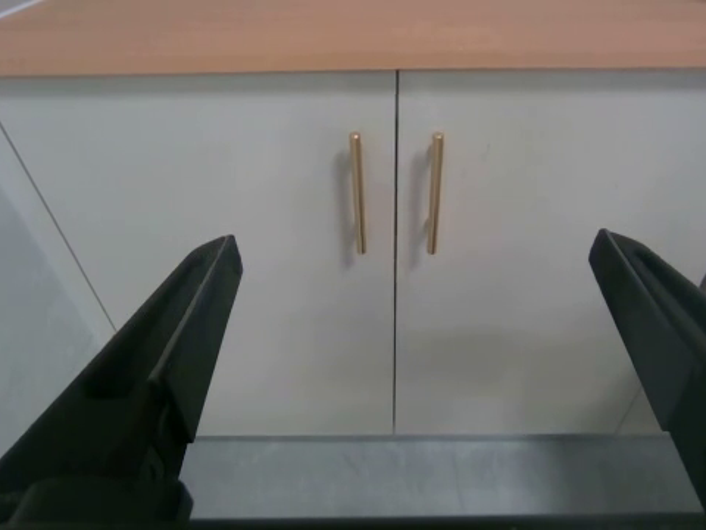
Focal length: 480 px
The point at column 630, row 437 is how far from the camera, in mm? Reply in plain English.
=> From the lens, the point at column 630, row 437 is about 962 mm away.
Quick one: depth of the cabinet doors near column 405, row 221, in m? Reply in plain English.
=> The cabinet doors near column 405, row 221 sits 0.549 m from the camera.
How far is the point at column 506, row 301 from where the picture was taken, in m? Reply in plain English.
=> The point at column 506, row 301 has a depth from the camera of 0.632 m.
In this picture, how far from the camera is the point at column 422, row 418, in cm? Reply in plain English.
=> The point at column 422, row 418 sits 84.1 cm from the camera.
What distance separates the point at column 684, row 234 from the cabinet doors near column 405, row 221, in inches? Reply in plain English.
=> The segment joining the point at column 684, row 234 and the cabinet doors near column 405, row 221 has a length of 13.4 in.
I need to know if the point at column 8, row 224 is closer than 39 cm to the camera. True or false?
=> False.
